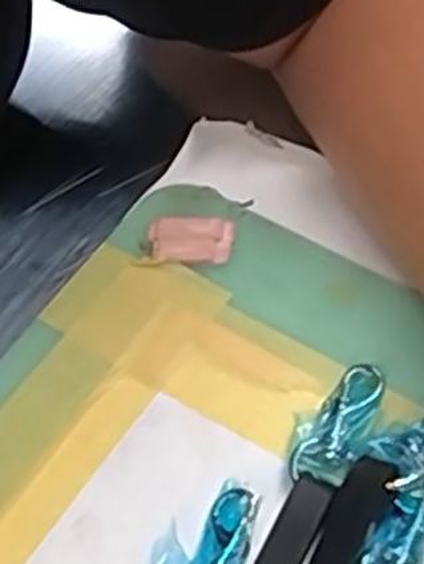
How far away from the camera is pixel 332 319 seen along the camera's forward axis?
317mm

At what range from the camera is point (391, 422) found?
0.287 metres

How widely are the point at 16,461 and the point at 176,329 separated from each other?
71 millimetres

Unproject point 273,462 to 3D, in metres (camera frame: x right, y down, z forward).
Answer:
(0.020, 0.059, 0.288)

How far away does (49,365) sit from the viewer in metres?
0.306

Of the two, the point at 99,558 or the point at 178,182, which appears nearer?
the point at 99,558

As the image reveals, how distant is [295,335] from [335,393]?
0.027 metres

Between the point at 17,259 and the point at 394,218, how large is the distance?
5.61 inches

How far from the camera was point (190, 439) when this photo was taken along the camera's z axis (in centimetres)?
29.2

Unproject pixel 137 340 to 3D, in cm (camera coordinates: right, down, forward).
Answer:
(-2.7, 2.1, 31.3)

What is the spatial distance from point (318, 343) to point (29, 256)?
0.380 feet

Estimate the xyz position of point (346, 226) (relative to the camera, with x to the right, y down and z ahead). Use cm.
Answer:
(5.1, -2.2, 33.7)

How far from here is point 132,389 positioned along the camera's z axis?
30.3 centimetres

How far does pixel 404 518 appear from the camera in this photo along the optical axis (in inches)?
10.55

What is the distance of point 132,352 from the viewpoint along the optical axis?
0.310 meters

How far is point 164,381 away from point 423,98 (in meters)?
0.130

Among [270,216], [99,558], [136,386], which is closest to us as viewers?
[99,558]

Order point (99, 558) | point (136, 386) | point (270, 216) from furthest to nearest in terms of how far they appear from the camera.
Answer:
point (270, 216), point (136, 386), point (99, 558)

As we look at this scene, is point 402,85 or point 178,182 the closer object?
point 402,85

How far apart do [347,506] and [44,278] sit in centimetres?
14.1

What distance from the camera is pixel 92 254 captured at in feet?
1.088

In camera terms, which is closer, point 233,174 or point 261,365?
point 261,365

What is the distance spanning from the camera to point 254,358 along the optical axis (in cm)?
30.9
